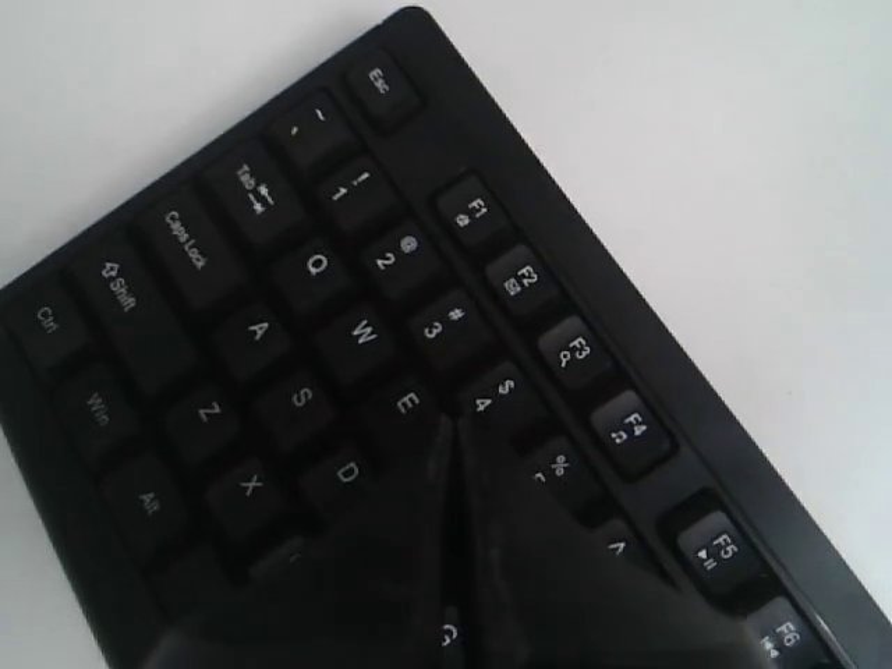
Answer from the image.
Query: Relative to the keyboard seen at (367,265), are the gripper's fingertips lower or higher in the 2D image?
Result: lower
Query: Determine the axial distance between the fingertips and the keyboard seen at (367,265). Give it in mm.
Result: 48 mm
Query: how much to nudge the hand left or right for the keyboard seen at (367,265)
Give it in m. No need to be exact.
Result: left by 0.02 m
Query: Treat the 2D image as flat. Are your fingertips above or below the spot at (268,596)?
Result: above
